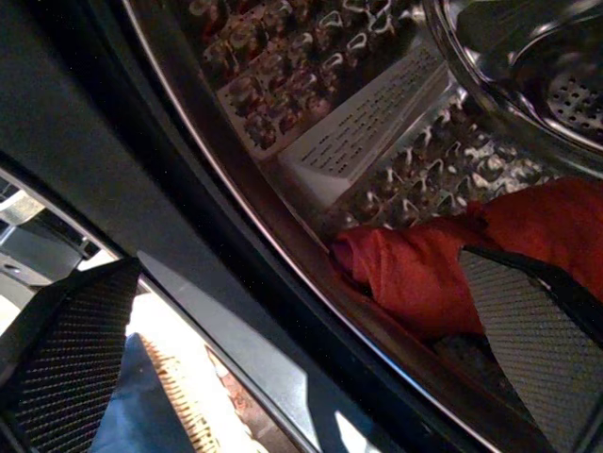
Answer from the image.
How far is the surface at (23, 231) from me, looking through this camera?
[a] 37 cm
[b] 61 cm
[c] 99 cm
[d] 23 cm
[d] 23 cm
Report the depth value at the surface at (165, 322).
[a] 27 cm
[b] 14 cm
[a] 27 cm
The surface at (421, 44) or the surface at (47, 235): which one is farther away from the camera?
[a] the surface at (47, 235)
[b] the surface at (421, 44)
[b] the surface at (421, 44)
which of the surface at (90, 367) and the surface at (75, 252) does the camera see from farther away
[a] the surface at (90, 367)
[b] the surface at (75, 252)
[b] the surface at (75, 252)
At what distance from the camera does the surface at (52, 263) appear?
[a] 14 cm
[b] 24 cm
[b] 24 cm
